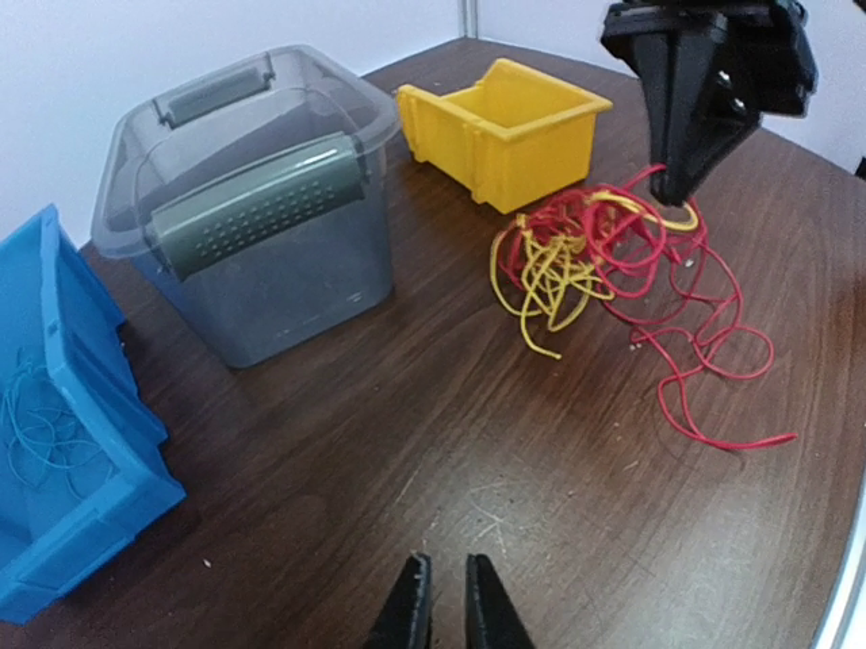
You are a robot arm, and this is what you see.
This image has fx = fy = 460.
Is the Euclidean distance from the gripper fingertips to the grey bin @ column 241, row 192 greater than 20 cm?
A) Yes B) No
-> B
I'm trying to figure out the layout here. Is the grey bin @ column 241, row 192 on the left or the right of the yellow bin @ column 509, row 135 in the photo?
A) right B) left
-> B
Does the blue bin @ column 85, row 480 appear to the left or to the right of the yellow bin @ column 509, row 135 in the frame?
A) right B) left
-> B
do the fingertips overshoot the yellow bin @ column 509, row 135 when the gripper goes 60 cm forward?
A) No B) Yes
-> B
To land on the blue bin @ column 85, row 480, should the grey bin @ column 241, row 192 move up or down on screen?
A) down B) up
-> A
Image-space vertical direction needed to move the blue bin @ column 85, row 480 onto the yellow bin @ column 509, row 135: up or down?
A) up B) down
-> A
